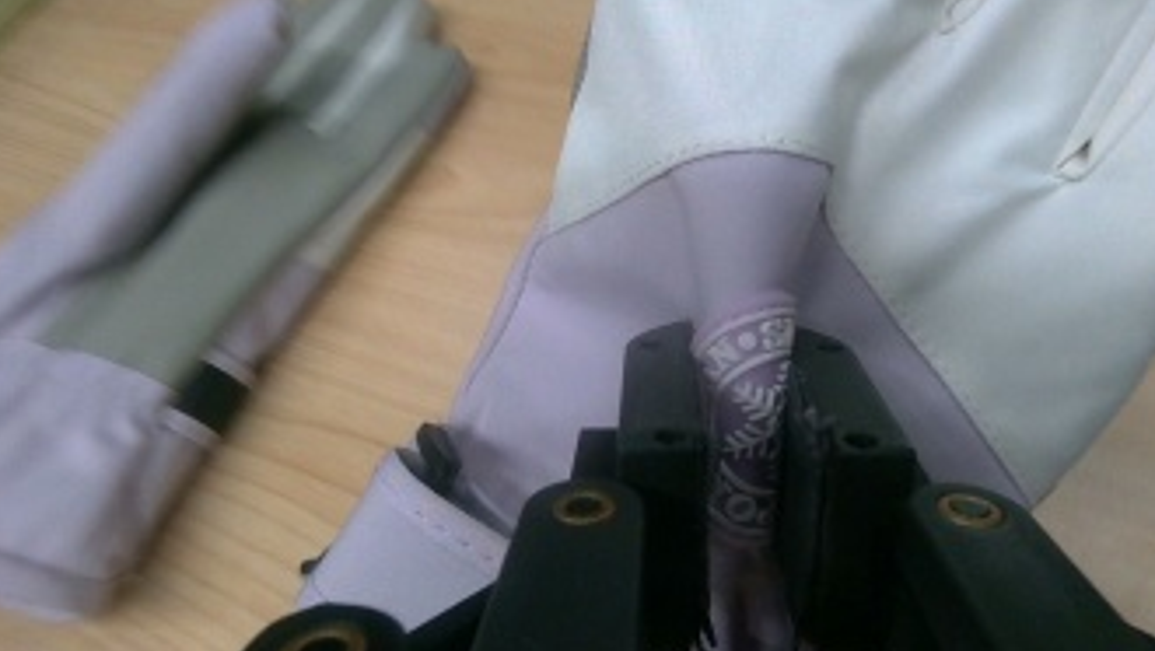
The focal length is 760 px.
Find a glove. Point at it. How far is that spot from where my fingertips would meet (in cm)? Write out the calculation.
Where the fingertips would meet: pixel (717, 400), depth ≈ 11.2 cm
Glove: pixel (124, 313), depth ≈ 21.6 cm
Forward = object depth - fingertip depth = 21.6 - 11.2 = 10.4 cm
Right of the fingertips ≈ -16.1 cm
Down from the fingertips ≈ -1.9 cm
Total distance = √(forward² + right² + down²) = √(10.4² + (-16.1)² + (-1.9)²) = 19.3 cm
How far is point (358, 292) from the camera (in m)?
0.250
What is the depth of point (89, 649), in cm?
20.5
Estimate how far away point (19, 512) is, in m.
0.187
